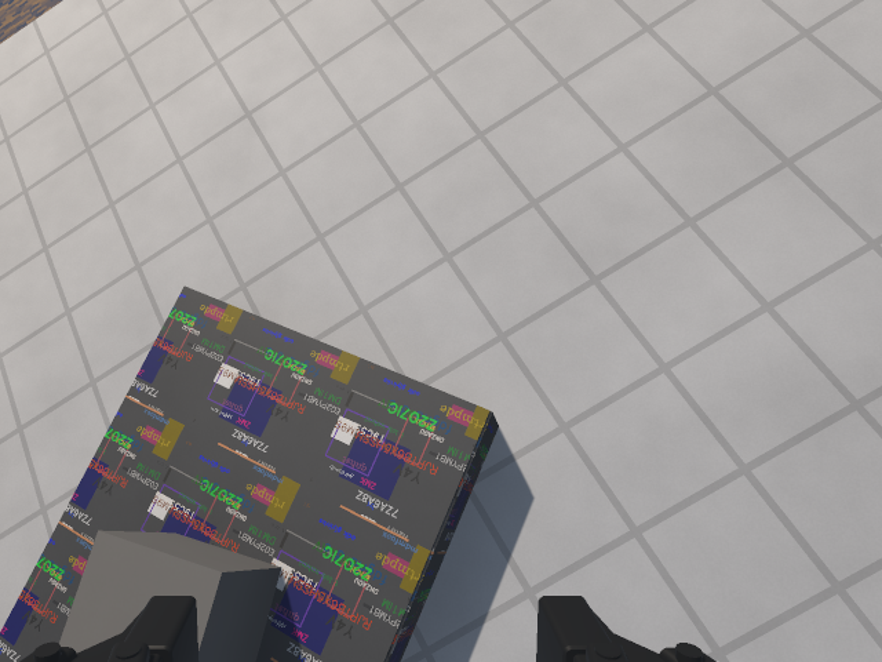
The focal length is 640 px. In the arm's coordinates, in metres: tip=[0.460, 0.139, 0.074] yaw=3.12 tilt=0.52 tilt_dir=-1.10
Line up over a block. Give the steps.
Block: pixel (172, 570)
Where the gripper would land: (446, 595)
Gap right in the image: about -0.073 m
Gap up in the image: about 0.011 m
Image right, in the arm's axes = (cos(yaw), sin(yaw)) = (cos(3.12), sin(3.12)) = (-1.000, 0.022)
Image up, in the arm's axes = (-sin(yaw), cos(yaw)) = (-0.022, -1.000)
Move = gap right * image right + gap up * image up = -0.073 * (-1.000, 0.022) + 0.011 * (-0.022, -1.000) = (0.073, -0.013) m
Target = tip + move = (0.460, 0.139) + (0.073, -0.013) = (0.533, 0.126) m
Length of the move = sqrt(0.073^2 + (-0.013)^2) = 0.074 m
Lined up already (within 0.02 m)? 0.074 >= 0.02, so no
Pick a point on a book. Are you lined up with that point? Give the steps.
Book: pixel (274, 483)
Where the gripper would land: (446, 595)
Gap right in the image: about -0.060 m
Gap up in the image: about 0.042 m
Image right, in the arm's axes = (cos(yaw), sin(yaw)) = (cos(3.12), sin(3.12)) = (-1.000, 0.022)
Image up, in the arm's axes = (-sin(yaw), cos(yaw)) = (-0.022, -1.000)
Move = gap right * image right + gap up * image up = -0.060 * (-1.000, 0.022) + 0.042 * (-0.022, -1.000) = (0.059, -0.043) m
Target = tip + move = (0.460, 0.139) + (0.059, -0.043) = (0.519, 0.096) m
Length of the move = sqrt(0.059^2 + (-0.043)^2) = 0.073 m
Lined up (within 0.02 m)? 0.073 >= 0.02, so no
